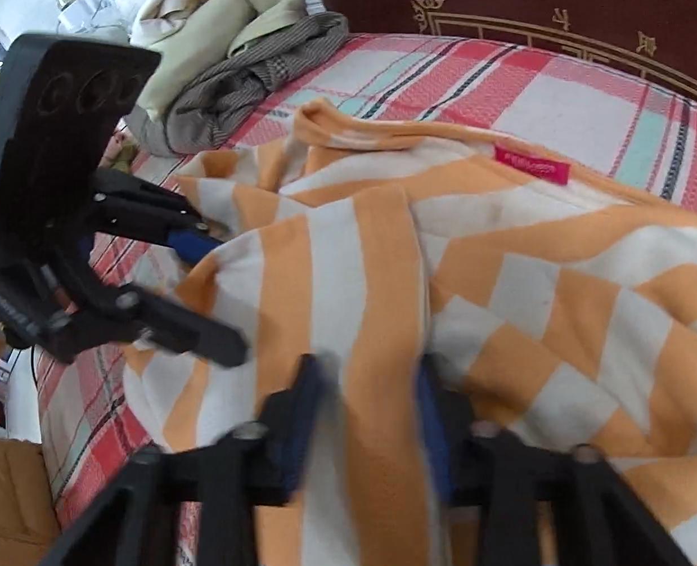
Question: What distance is the orange-and-white striped garment at 548,319 from the camera at?
Answer: ~4.4in

Question: Looking at this photo, what's the depth of the surface at 118,383?
Answer: ~7.9in

Question: Tell me the distance from the camera to the surface at 261,164.
Answer: ~8.4in

Question: What's the range from the camera to the surface at 427,273?
Answer: ~5.6in

Question: how far away is the surface at 402,124 from the camera in this shot
Answer: ~6.6in

Question: Which of the surface at 107,281 or the surface at 603,448 is the shorter distance from the camera?
Answer: the surface at 603,448

Question: How far into the scene is the surface at 373,413, counting from the camera?
Answer: ~4.5in

Question: Between the orange-and-white striped garment at 548,319 and the surface at 107,281, how far is it?
Answer: ~13.8in

